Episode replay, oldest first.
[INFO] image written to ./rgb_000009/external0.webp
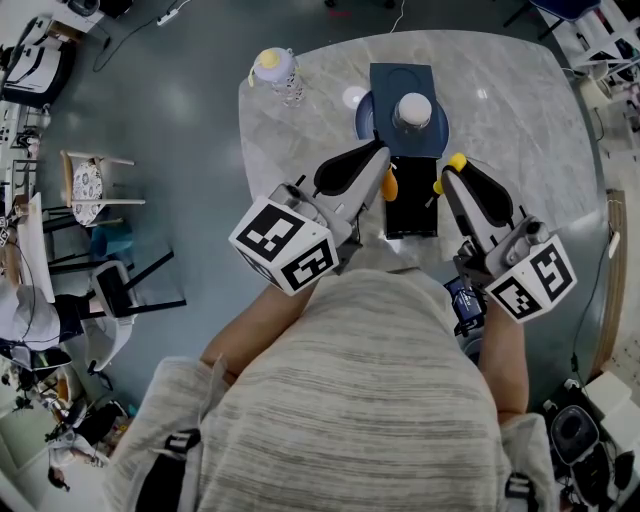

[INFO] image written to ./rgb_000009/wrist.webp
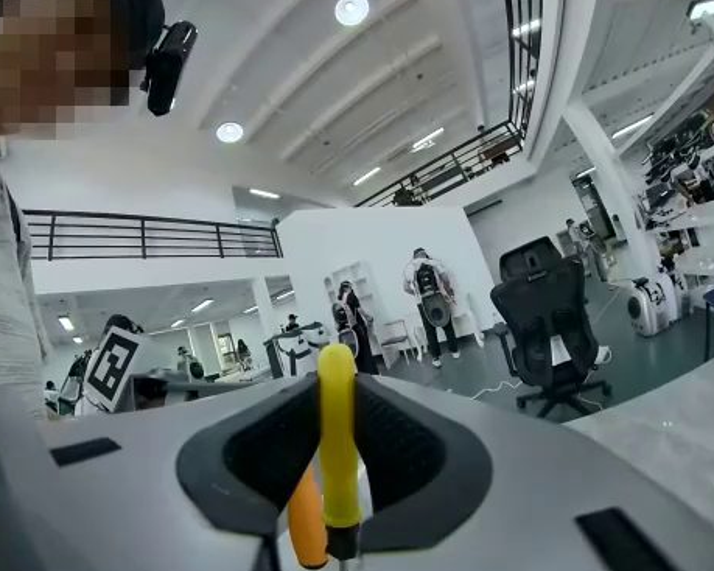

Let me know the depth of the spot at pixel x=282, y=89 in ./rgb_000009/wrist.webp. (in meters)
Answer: 4.0 m.
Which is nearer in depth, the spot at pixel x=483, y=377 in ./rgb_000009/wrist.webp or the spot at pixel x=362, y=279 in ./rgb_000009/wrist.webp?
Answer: The spot at pixel x=483, y=377 in ./rgb_000009/wrist.webp.
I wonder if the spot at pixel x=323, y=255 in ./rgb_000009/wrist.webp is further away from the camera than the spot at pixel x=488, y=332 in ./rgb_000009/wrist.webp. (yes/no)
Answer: Yes.
